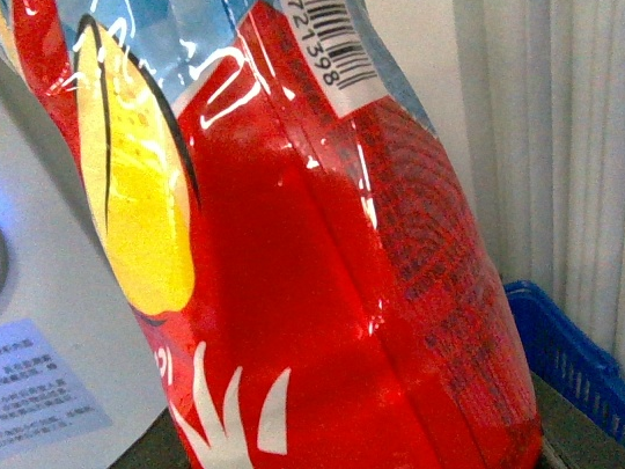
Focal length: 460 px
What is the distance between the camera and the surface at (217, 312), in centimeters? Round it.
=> around 6 centimeters
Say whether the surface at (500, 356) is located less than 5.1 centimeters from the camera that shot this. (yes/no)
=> no
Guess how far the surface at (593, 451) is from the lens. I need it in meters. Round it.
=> around 0.07 meters
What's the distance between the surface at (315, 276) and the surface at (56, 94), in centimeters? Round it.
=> around 5 centimeters
